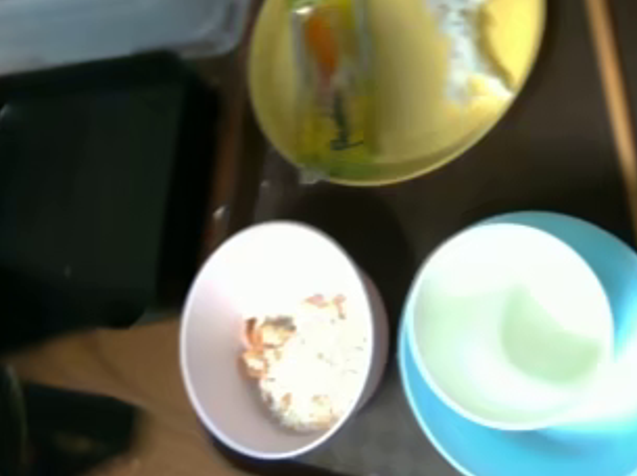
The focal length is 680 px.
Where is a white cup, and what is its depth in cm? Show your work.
Pixel: (508, 316)
Endpoints: (434, 252), (582, 399)
Span in the image = sqrt((582 - 434)^2 + (399 - 252)^2) = 209 px
Physical span: about 9.3 cm
Distance from the camera = focal length * physical span / span in the image = 680 * 9.3 / 209 = 30.3 cm
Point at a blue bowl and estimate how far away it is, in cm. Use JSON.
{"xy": [569, 464], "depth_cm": 28.9}
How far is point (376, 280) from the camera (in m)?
0.380
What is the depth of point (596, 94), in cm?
34.1
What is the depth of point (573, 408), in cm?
30.3
